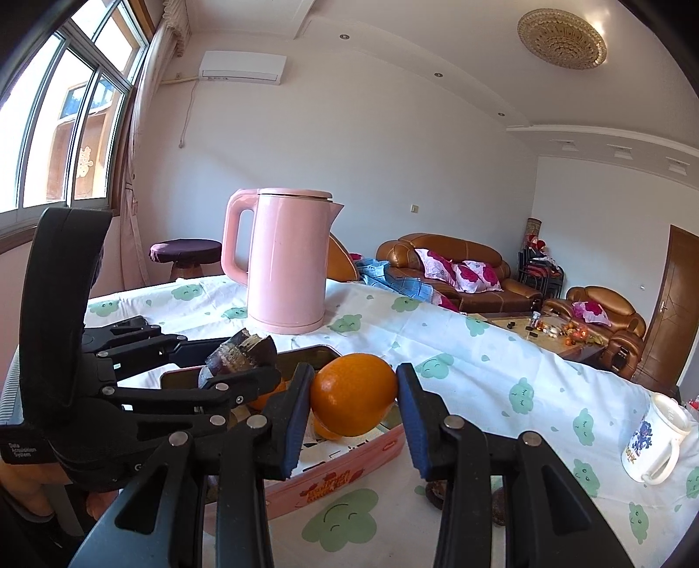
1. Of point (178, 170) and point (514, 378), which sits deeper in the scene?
point (178, 170)
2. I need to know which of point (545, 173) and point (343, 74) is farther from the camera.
point (545, 173)
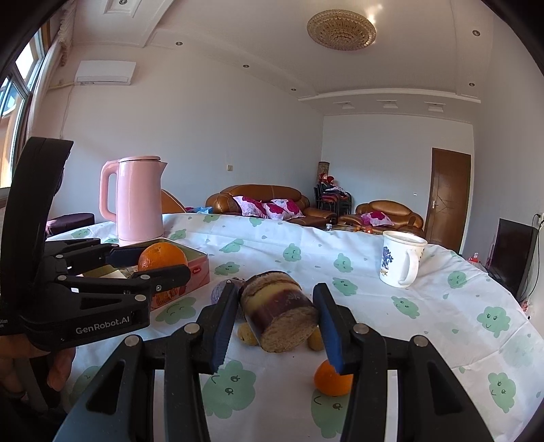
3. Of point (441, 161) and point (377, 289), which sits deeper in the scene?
point (441, 161)
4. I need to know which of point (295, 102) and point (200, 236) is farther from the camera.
point (295, 102)
